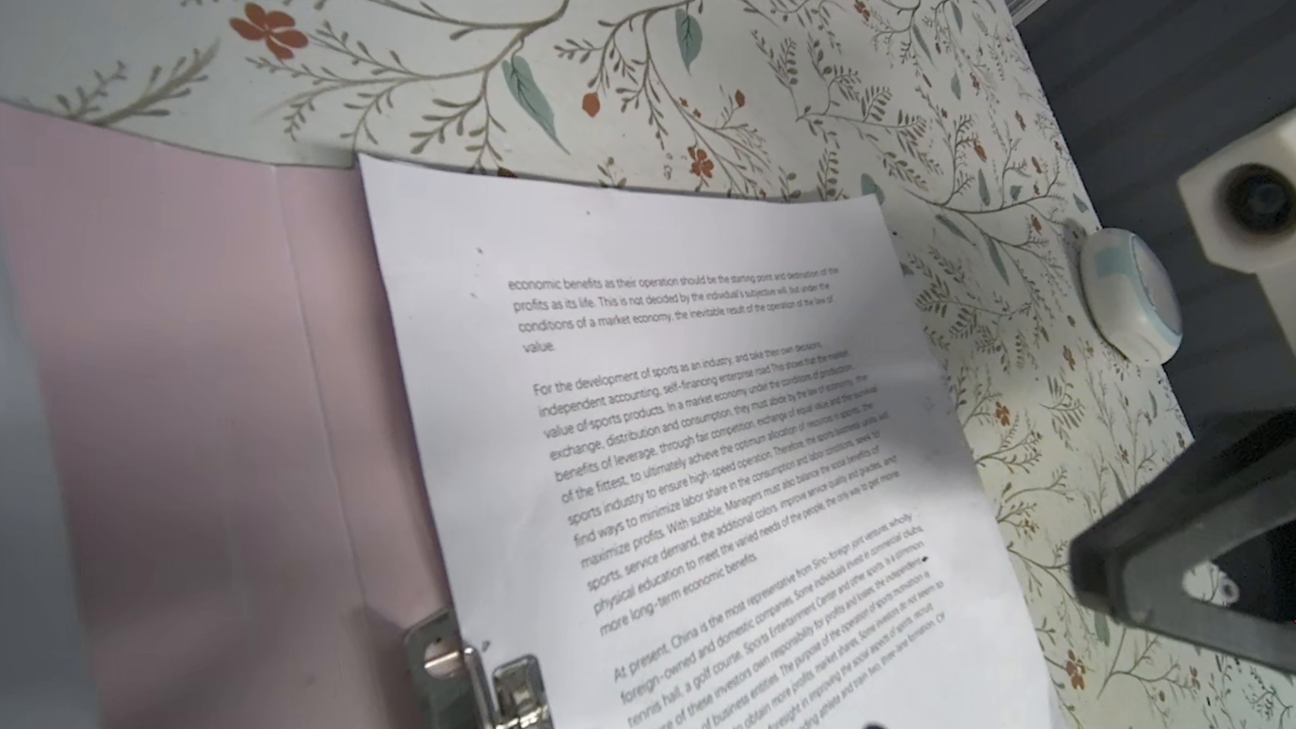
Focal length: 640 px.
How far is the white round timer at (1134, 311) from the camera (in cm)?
47.5
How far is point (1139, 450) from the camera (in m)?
0.476
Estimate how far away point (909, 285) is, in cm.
32.9
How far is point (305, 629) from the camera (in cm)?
12.4
